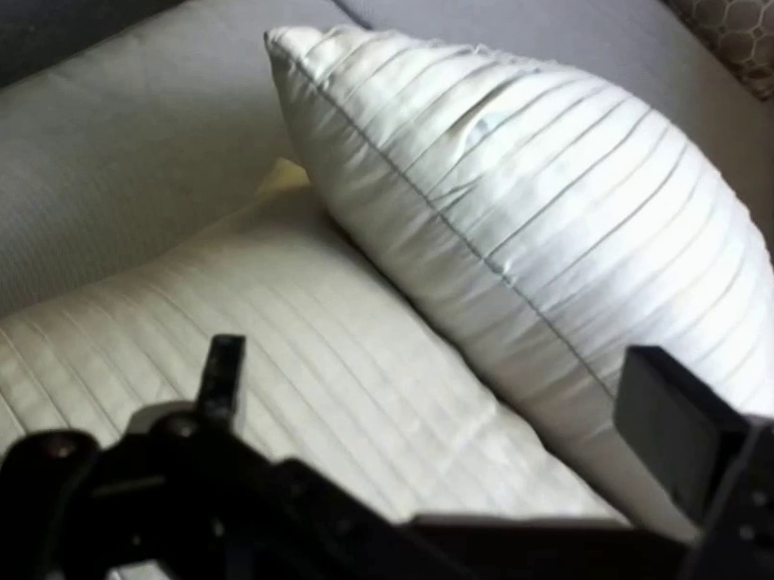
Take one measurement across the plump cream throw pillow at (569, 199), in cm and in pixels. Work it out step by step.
True size: about 14.3 cm
Edge pixels: (435, 326), (661, 114)
Size in pixels = sqrt((661 - 435)^2 + (326 - 114)^2) = 310 px
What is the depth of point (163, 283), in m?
0.295
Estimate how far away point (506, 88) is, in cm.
29.9
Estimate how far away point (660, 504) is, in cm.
29.5
